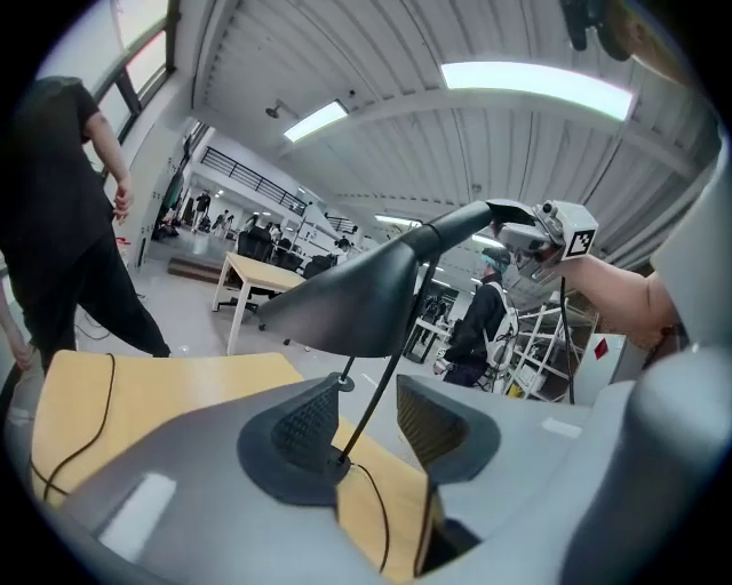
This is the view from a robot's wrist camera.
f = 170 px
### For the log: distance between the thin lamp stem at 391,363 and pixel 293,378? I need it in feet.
1.3 feet

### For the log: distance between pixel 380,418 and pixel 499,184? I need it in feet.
10.1 feet

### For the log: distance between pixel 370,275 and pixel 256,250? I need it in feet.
8.3 feet

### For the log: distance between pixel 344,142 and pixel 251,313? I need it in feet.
9.6 feet

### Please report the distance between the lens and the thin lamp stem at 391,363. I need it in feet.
0.7 feet

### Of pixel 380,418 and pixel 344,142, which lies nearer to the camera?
pixel 380,418

